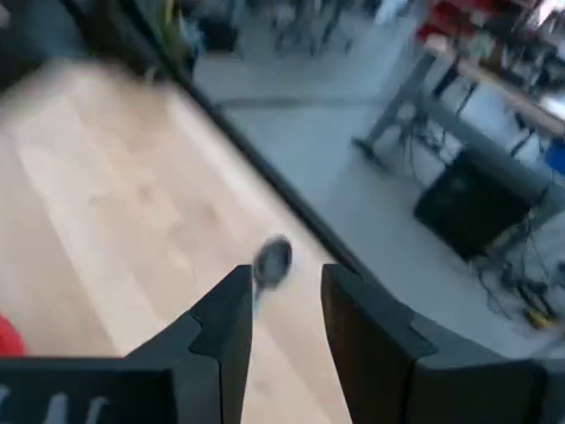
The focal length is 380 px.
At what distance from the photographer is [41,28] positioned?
0.452 ft

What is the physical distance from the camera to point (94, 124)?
493 millimetres

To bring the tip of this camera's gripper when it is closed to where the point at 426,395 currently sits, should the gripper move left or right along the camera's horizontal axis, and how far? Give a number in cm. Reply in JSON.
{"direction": "right", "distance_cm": 2.0}

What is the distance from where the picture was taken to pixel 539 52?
228.9cm

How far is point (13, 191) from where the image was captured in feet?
1.203

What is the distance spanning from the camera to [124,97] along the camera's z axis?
0.565 m

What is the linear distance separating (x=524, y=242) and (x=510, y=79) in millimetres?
914

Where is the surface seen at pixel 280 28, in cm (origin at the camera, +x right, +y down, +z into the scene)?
(-2.7, -193.0, 401.3)

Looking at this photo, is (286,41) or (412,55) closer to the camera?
(286,41)

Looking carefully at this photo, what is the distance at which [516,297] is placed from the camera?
2268 millimetres

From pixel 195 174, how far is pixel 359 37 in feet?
17.319

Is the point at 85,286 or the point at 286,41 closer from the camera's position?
the point at 85,286

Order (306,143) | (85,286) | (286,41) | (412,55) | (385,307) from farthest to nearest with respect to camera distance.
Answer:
(412,55), (286,41), (306,143), (85,286), (385,307)

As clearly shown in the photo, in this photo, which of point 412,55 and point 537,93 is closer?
point 537,93

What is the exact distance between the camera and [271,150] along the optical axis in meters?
2.320

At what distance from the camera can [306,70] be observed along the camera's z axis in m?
3.575

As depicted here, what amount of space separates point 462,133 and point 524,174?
18.13 inches

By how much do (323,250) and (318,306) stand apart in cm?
9.3

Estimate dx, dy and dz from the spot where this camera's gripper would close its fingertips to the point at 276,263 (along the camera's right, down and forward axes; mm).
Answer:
(-9, 39, 322)

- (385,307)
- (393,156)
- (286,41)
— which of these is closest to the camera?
(385,307)

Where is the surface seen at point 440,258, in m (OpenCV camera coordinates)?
(0.897, 0.267, 2.253)

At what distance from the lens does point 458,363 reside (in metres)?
0.058

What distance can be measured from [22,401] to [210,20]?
3278 mm

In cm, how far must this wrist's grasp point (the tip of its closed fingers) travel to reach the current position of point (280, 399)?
27.4

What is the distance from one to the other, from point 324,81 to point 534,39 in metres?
1.621

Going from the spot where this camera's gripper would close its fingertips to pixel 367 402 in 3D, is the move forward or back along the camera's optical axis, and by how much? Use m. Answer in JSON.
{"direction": "back", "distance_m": 0.034}

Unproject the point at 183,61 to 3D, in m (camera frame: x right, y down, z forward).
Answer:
(-0.171, -0.257, 0.638)
